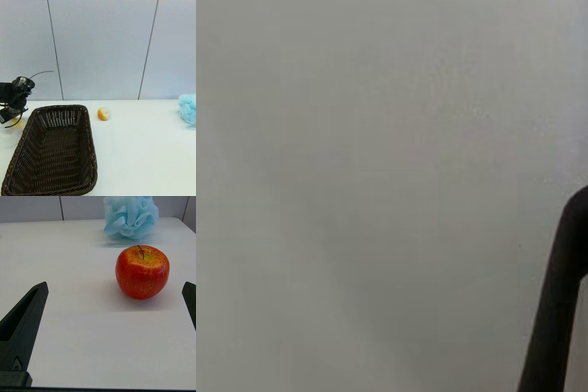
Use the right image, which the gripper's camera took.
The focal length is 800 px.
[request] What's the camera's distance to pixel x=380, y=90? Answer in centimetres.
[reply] It's 15 centimetres away.
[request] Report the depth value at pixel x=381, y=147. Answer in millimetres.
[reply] About 145 millimetres.
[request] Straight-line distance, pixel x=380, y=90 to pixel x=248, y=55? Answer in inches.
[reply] Just about 1 inch.
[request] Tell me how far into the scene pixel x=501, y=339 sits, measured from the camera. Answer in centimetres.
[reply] Approximately 14 centimetres.
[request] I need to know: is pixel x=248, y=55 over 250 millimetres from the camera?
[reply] Nope.
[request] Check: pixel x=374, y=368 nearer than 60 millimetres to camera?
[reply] Nope.
